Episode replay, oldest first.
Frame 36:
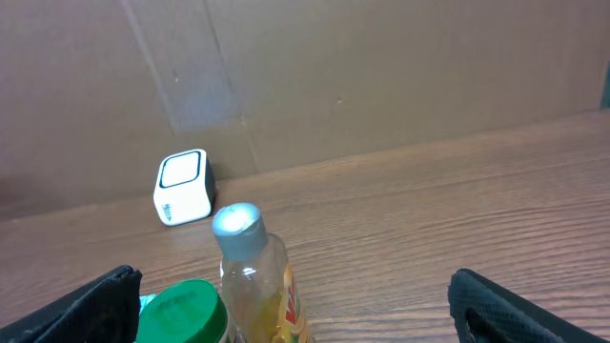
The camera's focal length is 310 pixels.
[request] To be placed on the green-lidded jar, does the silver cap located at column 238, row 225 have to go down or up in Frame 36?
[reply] Down.
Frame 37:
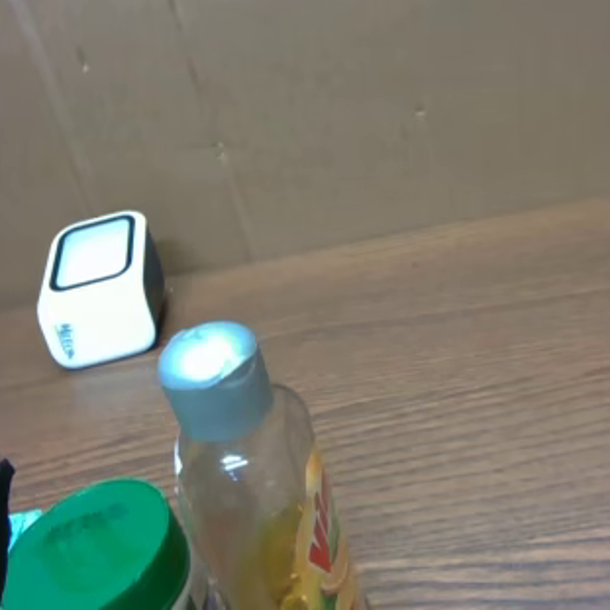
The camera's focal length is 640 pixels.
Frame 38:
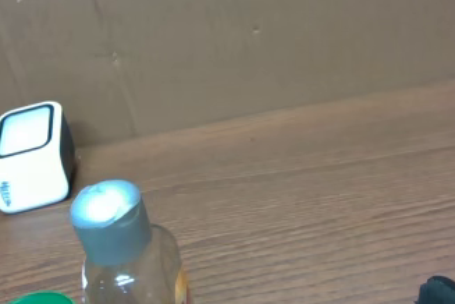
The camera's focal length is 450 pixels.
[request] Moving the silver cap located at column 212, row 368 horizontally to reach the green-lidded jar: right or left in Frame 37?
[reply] Left.
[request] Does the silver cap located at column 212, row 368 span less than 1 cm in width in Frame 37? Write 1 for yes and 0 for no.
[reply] 0
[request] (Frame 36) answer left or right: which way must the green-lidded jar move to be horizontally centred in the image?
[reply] Right.
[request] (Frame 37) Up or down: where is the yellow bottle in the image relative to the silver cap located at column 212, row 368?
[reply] Down.
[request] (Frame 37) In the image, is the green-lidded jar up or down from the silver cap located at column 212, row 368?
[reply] Down.
